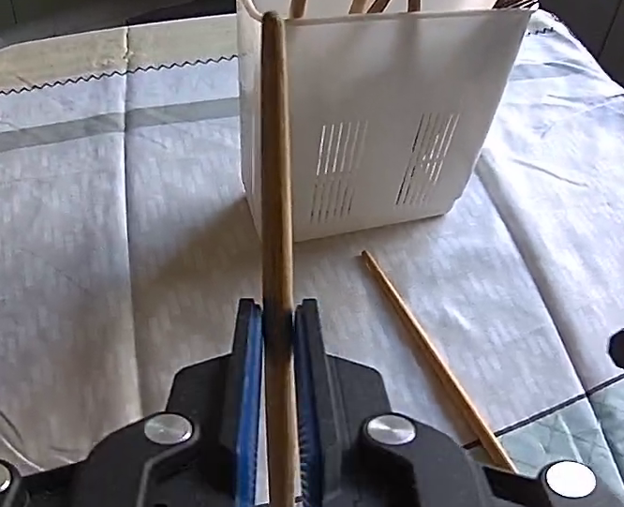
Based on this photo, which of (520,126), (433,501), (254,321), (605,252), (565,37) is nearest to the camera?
(433,501)

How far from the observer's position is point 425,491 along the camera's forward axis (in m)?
0.072

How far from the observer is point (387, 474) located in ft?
0.260

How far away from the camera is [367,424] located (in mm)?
85

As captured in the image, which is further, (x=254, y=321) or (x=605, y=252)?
(x=605, y=252)

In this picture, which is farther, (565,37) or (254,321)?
(565,37)

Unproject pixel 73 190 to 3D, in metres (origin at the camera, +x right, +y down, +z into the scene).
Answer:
(-0.158, -0.039, 0.359)

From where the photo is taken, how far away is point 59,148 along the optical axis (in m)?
0.381

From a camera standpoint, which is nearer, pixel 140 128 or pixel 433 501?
pixel 433 501

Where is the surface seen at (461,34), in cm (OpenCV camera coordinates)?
(7.0, -9.9, 24.5)

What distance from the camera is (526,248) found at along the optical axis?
1.179 feet

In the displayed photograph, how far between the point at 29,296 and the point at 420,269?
23.2cm

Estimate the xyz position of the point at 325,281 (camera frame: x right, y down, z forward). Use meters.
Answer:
(0.008, 0.016, 0.335)

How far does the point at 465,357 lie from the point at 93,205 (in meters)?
0.246

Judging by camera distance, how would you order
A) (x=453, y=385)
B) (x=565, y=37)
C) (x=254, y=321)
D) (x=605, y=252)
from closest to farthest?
(x=254, y=321) < (x=453, y=385) < (x=605, y=252) < (x=565, y=37)

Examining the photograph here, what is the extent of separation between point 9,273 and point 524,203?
34.0cm

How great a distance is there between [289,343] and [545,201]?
0.316 metres

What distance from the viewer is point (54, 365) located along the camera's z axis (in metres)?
0.285

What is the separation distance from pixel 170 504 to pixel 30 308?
27.0 cm

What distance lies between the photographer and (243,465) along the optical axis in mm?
81

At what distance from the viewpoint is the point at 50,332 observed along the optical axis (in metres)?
0.296

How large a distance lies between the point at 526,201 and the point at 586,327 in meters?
0.102

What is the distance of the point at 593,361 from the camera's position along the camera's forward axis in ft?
1.026
